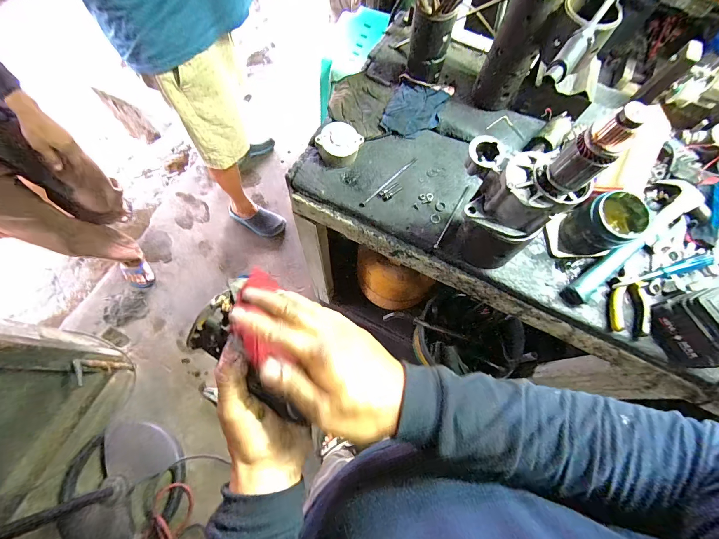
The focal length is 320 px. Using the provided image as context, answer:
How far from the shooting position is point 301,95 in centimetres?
191.2

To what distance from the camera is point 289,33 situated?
2304mm

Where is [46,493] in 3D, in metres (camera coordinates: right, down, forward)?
(-1.143, 0.817, 1.176)

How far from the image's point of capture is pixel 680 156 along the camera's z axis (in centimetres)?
64.1

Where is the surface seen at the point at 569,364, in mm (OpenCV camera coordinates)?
(541, 246, 831)

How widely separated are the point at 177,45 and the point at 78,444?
1.432m

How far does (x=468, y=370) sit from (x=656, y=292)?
567mm

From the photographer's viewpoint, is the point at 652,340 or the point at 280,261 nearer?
the point at 652,340

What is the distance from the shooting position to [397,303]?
1096 mm

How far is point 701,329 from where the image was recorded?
1.642 feet

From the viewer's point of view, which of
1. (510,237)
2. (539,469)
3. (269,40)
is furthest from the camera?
(269,40)

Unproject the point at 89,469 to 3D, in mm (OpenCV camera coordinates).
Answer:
(-976, 726, 1165)

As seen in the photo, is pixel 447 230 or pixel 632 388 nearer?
pixel 447 230

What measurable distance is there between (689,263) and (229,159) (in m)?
1.233

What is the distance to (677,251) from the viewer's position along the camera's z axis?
2.006 feet

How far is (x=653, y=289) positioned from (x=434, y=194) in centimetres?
43.8

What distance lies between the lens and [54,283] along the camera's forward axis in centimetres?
166.2

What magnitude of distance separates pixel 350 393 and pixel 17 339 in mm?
1106

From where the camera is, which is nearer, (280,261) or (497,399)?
(497,399)

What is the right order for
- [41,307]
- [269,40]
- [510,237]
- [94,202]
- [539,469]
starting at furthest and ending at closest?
[269,40] → [41,307] → [94,202] → [510,237] → [539,469]

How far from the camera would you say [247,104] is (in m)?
1.990

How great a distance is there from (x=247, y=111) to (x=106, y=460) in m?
1.838

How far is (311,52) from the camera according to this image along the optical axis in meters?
2.152
